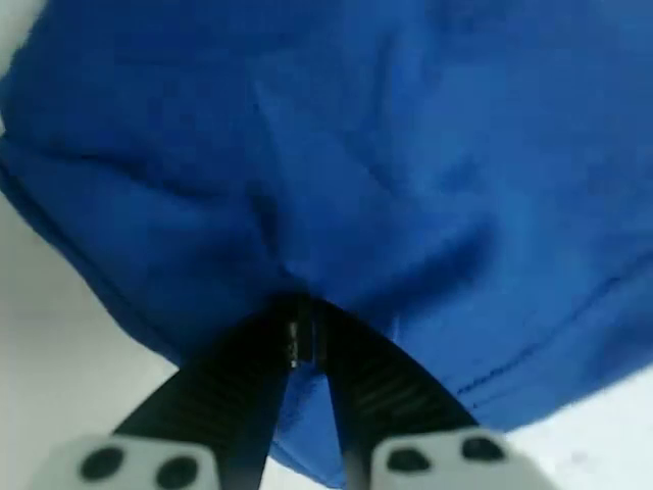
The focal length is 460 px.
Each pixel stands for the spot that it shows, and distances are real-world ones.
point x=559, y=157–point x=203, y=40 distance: 9.8 cm.
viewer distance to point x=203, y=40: 11.2 cm.
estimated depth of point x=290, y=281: 13.4 cm.
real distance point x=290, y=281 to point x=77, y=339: 7.2 cm.
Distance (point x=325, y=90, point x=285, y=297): 5.8 cm.
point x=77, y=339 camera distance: 14.6 cm.
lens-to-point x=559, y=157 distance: 12.8 cm.
